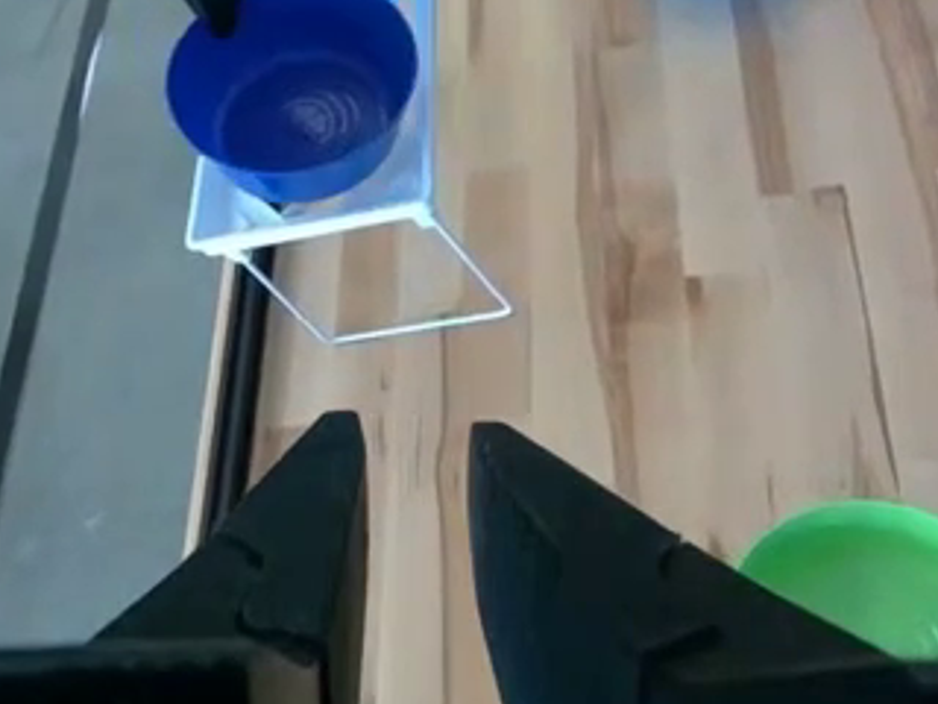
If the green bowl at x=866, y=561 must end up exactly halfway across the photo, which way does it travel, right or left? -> left
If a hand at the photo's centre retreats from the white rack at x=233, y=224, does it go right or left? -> right
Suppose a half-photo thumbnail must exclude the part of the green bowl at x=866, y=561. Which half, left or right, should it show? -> left
